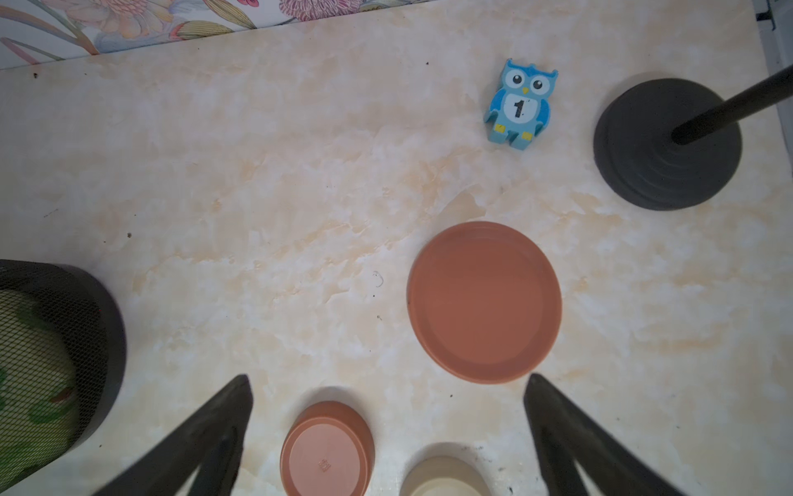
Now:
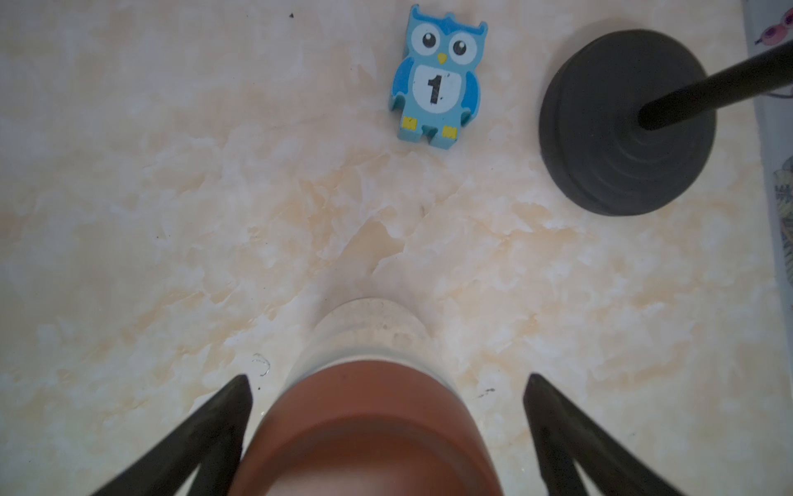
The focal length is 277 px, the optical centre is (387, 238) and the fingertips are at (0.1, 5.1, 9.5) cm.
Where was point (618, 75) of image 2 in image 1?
[655, 106]
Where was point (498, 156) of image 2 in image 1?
[561, 158]
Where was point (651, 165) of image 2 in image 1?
[684, 170]
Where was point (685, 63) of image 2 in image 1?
[709, 99]
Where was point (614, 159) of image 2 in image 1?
[653, 163]
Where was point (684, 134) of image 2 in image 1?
[712, 149]
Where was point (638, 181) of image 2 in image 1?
[674, 180]
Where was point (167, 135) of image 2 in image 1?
[343, 127]
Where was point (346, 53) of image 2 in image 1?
[459, 86]
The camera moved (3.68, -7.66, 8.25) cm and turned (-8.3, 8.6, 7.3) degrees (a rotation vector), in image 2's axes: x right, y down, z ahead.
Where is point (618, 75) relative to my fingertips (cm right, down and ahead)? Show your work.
Same point in image 1: (655, 106)
Lens distortion: small
With the camera's turn undone = (655, 106) rotated by (8.3, -8.6, -7.3) degrees = (583, 43)
Disparity in x = 583 - 618 = -35 px
Pixels from centre = 583 - 387 = 196 px
Depth = (focal length · move right - pixels from centre · move ahead) / disparity = (277 · 3.68 - 196 · 8.25) / (-35) = (1019.36 - 1617) / (-35) = -597.64 / (-35) = 17.1 cm
Right of the camera ≈ 14.4 cm
Down from the camera ≈ -9.4 cm
Offset = (right, down, depth) - fingertips = (14.4, -9.4, 17.1) - (0.1, 5.1, 9.5) = (14.3, -14.5, 7.6) cm
Is that point where the fingertips would close? no
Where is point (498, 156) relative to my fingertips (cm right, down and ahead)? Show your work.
Same point in image 1: (561, 158)
Lens distortion: small
With the camera's turn undone = (561, 158) rotated by (8.3, -8.6, -7.3) degrees = (502, 102)
Disparity in y = 102 - 156 = -54 px
Pixels from centre = 102 - 238 = -136 px
Depth = (focal length · move down - pixels from centre · move ahead) / disparity = (277 · (-7.66) - (-136) · 8.25) / (-54) = (-2121.82 - (-1122)) / (-54) = -999.82 / (-54) = 18.5 cm
Right of the camera ≈ 7.4 cm
Down from the camera ≈ -5.1 cm
Offset = (right, down, depth) - fingertips = (7.4, -5.1, 18.5) - (0.1, 5.1, 9.5) = (7.3, -10.2, 9.0) cm
Is that point where the fingertips would close? no
